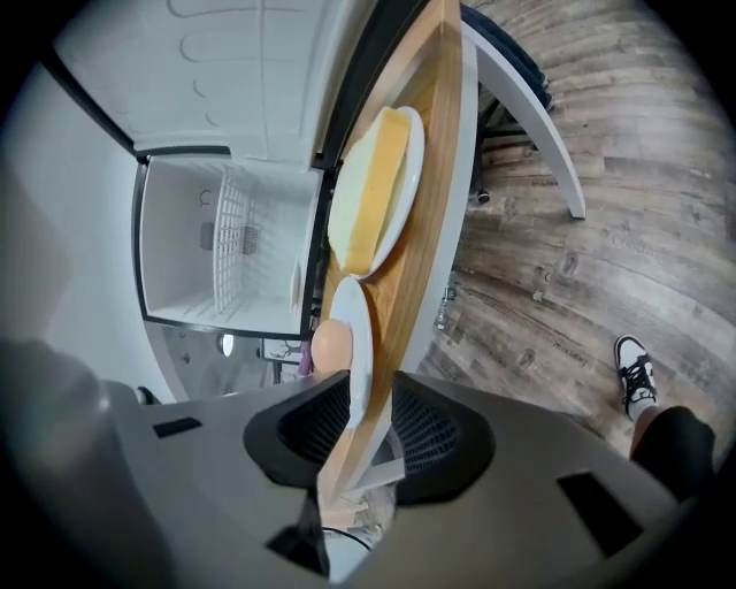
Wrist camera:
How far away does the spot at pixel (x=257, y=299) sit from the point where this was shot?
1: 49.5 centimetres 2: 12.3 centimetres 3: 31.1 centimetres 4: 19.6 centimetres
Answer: 1: 49.5 centimetres
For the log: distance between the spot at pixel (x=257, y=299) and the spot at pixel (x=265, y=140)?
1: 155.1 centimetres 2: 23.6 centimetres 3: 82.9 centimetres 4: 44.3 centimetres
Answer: 4: 44.3 centimetres
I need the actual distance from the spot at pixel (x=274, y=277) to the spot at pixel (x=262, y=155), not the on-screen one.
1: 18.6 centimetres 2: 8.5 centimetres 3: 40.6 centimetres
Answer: 3: 40.6 centimetres
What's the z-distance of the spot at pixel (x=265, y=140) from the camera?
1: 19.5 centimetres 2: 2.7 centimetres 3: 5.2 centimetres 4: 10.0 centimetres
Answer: 1: 19.5 centimetres
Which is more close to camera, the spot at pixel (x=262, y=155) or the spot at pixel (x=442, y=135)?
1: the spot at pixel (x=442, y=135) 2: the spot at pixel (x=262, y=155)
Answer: 1: the spot at pixel (x=442, y=135)
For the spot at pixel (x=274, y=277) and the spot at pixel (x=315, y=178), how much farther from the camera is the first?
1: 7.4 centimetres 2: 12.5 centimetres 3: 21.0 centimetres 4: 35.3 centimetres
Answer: 3: 21.0 centimetres
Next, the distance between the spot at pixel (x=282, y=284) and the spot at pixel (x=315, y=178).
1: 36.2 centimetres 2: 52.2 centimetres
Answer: 1: 36.2 centimetres
